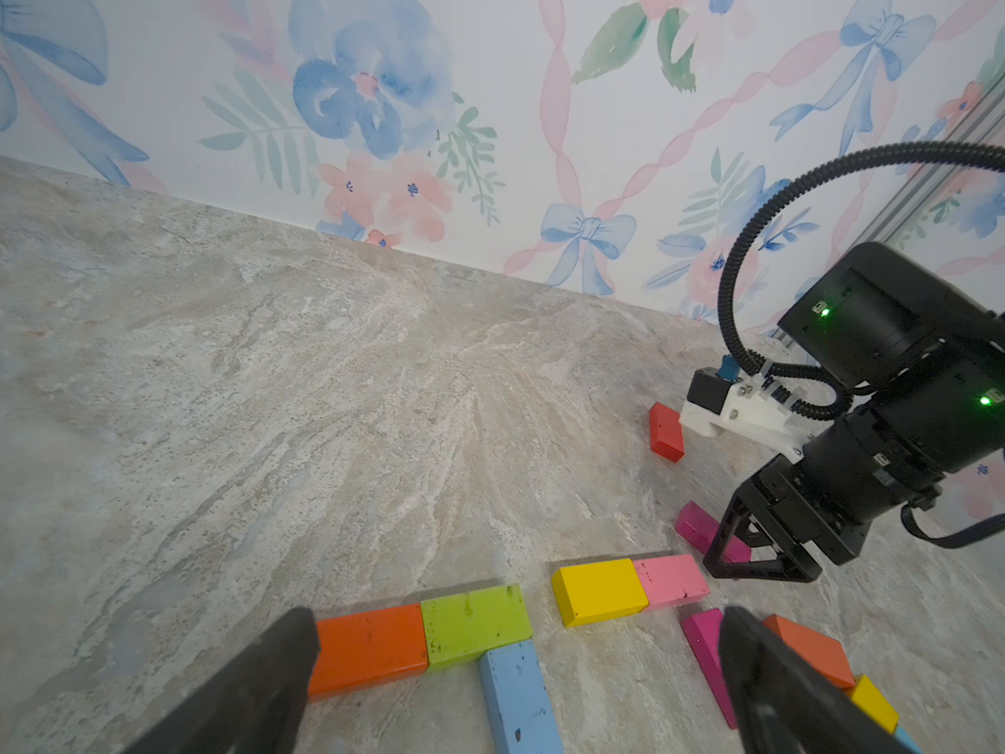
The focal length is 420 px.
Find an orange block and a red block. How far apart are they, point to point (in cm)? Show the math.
Orange block: at (370, 645), depth: about 19.9 cm
Red block: at (666, 431), depth: about 40.8 cm
Offset across the image: about 22.4 cm
Depth offset = 40.8 - 19.9 = 20.9 cm
Total distance = sqrt(offset across the image^2 + depth offset^2) = sqrt(22.4^2 + 20.9^2) = 30.6 cm
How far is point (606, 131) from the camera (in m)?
0.49
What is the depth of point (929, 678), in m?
0.34
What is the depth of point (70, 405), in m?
0.24
